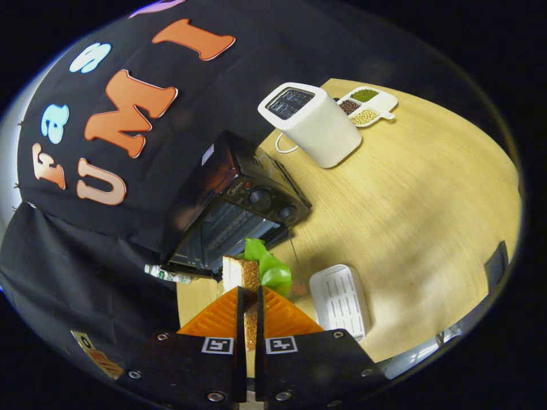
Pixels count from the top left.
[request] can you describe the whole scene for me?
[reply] a gripper with orange parts reaches over a light wood table, with a piece of bread and something leafy green at its tips. around it are a black toaster oven, a white appliance with a dark screen, a divided dish of what look like beans or grains, and a white tray. behind the table hangs black fabric with big orange and light blue letters on it.
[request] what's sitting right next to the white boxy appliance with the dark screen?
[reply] a white divided dish holding what look like different beans or grains is next to it.
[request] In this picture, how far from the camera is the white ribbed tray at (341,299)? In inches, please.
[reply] 9 in
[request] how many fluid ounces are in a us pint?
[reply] 16 fluid ounces
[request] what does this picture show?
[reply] a fisheye view of a gripper working over a wooden table with kitchen items on it, in front of a black backdrop with colorful letters.
